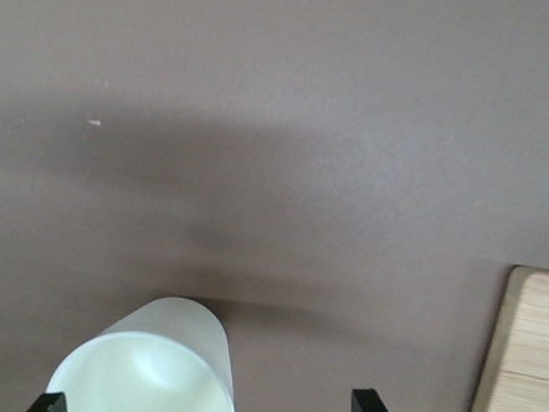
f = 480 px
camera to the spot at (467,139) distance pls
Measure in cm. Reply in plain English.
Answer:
The z-distance from the camera to the spot at (467,139) is 25.1 centimeters.
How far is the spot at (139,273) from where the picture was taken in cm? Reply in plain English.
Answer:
The distance from the camera to the spot at (139,273) is 25.5 centimeters.
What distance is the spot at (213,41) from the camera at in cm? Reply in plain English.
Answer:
The spot at (213,41) sits 24.5 centimeters from the camera.
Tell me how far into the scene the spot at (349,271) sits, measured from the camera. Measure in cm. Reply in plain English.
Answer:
Relative to the camera, the spot at (349,271) sits at a depth of 25.6 centimeters.
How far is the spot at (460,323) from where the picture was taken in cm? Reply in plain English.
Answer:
Looking through the camera, the spot at (460,323) is about 26.0 centimeters away.
